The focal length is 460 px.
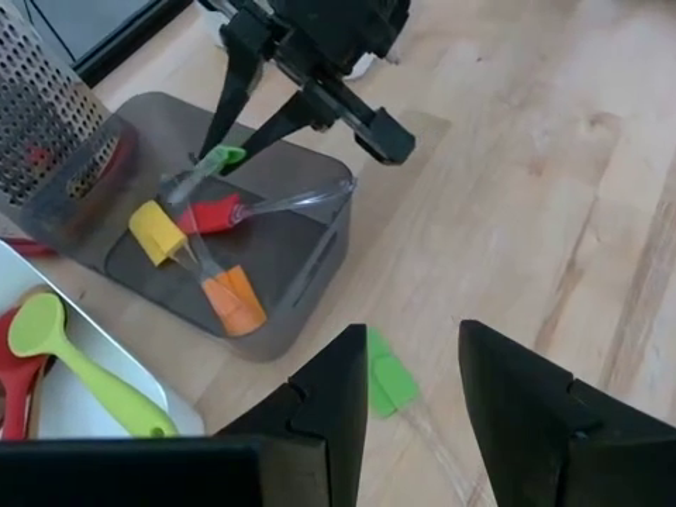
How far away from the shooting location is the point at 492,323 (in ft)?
1.052

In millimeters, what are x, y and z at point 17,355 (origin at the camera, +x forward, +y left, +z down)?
(306, 208, 67)

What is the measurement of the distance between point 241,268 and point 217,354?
0.067 m

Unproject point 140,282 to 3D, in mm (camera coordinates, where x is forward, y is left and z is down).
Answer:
(366, 154, 23)

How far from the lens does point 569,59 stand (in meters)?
0.443

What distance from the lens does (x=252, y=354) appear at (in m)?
0.326

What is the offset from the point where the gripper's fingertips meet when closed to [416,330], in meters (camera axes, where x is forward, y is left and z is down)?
(0.216, -0.039, 0.035)

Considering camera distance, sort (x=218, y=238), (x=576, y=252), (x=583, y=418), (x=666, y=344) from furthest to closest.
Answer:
(x=218, y=238) > (x=576, y=252) > (x=666, y=344) > (x=583, y=418)

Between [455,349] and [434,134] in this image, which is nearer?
[455,349]

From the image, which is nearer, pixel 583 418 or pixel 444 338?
pixel 583 418

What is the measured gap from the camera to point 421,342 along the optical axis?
1.047 ft

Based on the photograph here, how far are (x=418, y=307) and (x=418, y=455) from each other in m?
0.101

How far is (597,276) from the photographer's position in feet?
1.079

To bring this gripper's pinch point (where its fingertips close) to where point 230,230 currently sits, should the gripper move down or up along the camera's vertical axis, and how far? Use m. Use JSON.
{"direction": "up", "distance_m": 0.039}

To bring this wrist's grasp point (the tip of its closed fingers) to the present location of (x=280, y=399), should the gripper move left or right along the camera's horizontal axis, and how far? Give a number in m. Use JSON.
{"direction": "left", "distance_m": 0.026}

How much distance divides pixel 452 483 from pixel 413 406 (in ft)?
0.170

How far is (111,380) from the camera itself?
0.810 feet

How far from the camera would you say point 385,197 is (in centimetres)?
38.2

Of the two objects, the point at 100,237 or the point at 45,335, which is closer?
the point at 45,335

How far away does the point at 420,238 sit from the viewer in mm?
360

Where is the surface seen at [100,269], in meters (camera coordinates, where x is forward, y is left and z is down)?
(0.374, 0.188, 0.013)

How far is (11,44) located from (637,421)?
39.3 centimetres

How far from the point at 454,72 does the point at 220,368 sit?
0.349 metres

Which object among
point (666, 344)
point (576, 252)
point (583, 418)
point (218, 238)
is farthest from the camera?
point (218, 238)

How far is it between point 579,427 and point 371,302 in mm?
282

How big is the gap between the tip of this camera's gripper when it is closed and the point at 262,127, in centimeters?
22.2

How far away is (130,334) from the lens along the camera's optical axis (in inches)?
13.64
